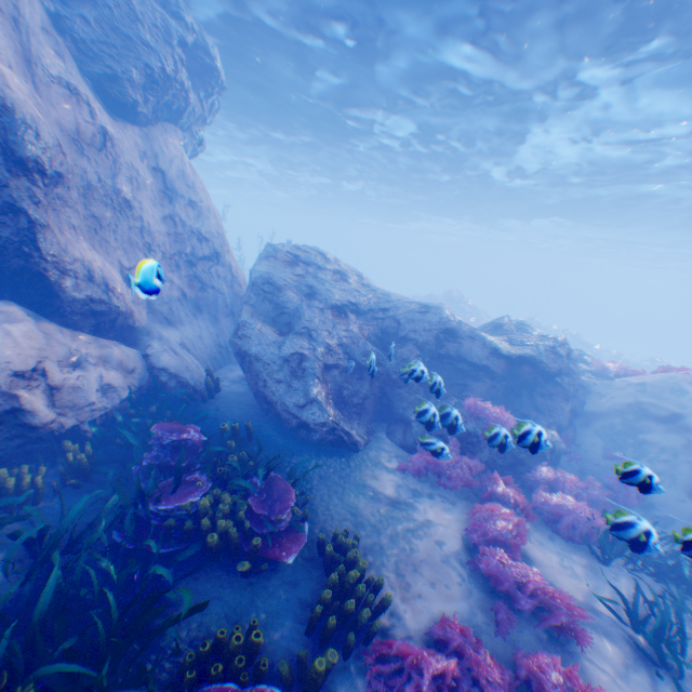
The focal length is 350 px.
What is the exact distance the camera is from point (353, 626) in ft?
15.0

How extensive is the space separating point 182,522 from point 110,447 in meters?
2.68

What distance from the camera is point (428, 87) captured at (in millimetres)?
14227

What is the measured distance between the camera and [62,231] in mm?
7133

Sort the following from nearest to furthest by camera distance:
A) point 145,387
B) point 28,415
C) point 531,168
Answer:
1. point 28,415
2. point 145,387
3. point 531,168

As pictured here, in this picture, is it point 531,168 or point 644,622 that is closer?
point 644,622

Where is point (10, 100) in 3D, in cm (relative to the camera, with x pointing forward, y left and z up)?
(560, 544, 398)

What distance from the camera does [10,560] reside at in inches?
153

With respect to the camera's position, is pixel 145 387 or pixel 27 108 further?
pixel 145 387

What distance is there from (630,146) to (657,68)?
6466 mm

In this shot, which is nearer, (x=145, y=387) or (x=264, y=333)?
(x=145, y=387)

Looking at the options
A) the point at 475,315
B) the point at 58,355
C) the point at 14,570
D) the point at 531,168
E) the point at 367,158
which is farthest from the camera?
the point at 475,315

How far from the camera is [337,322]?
10.4 m

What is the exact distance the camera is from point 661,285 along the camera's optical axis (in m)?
79.9

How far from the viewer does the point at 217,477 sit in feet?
19.2

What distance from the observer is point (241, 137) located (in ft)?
79.9

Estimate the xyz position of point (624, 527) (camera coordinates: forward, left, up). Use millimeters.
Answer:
(4449, -3580, -2329)

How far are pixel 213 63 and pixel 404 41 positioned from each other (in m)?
6.59

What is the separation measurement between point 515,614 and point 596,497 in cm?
572

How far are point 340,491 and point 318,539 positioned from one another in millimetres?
1366

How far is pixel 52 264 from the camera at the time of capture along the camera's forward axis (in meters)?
6.52

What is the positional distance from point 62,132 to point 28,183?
269 cm

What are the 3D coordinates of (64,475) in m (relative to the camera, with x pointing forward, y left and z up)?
(5.89, 4.79, -2.20)
